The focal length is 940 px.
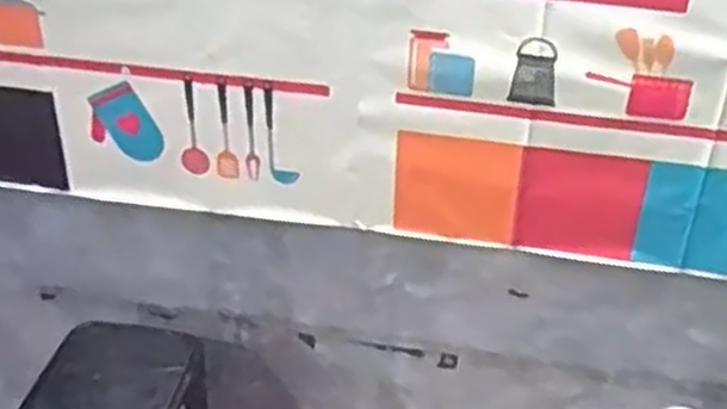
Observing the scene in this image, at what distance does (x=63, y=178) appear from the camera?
0.882m

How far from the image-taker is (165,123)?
0.828 m

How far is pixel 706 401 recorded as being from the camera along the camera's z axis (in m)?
0.874

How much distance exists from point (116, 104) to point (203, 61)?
0.302 feet

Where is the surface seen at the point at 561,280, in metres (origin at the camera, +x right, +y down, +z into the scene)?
(0.182, 0.070, 0.849)

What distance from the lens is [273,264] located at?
2.927ft

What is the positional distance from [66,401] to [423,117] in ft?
1.278

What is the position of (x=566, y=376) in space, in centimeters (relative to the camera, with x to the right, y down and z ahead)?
(19.8, 16.7, 89.7)

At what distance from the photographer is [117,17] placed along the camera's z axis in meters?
0.780

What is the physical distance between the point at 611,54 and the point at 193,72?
0.347 meters

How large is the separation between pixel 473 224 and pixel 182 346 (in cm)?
29.3

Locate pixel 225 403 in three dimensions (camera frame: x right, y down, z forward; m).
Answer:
(-0.144, 0.210, 0.987)

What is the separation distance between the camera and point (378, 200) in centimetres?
83.5

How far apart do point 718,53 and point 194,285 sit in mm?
525

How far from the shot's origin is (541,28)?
0.717 meters

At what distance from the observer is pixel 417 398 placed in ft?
3.120

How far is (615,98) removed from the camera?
2.411ft
